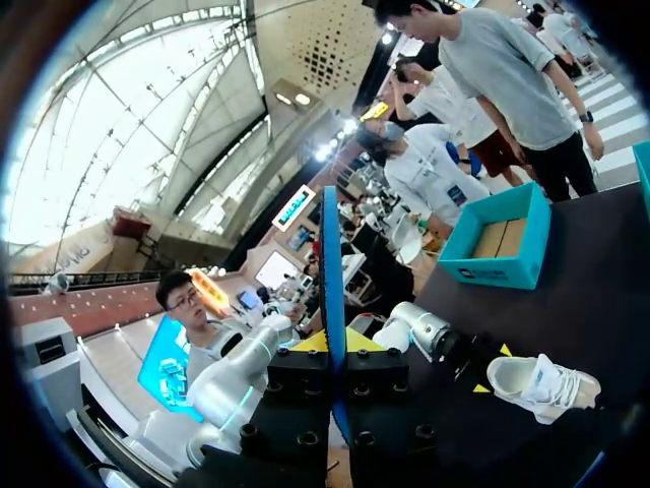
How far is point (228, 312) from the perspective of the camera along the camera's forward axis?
4.210 m

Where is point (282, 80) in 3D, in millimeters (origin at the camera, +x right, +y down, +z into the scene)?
(-1831, -5491, 5161)

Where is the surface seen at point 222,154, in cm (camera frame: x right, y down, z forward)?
(-348.3, -287.5, 525.9)

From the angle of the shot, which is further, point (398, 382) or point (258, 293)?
point (258, 293)

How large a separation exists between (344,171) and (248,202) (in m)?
3.506

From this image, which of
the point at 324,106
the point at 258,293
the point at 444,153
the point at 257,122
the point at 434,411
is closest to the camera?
the point at 434,411

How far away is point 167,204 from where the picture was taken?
435.2 centimetres

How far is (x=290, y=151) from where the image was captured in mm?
6502

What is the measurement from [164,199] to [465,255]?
20.815ft

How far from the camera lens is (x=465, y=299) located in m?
0.650

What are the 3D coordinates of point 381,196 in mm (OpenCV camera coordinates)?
(1044, -1324, 5133)

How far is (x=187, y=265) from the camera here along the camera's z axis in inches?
223.69

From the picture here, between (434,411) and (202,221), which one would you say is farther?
(202,221)

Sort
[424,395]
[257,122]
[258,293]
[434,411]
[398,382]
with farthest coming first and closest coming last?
[257,122], [258,293], [424,395], [434,411], [398,382]

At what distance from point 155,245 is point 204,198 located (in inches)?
83.23

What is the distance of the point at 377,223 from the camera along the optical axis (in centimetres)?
463.1

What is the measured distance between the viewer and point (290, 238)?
287.35 inches

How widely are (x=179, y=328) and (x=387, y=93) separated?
26.024 ft

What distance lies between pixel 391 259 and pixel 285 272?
5.572 meters

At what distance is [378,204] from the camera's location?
520.8 centimetres

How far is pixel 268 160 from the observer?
6419mm

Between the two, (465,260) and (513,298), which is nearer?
(513,298)

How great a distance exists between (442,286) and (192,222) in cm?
677.9
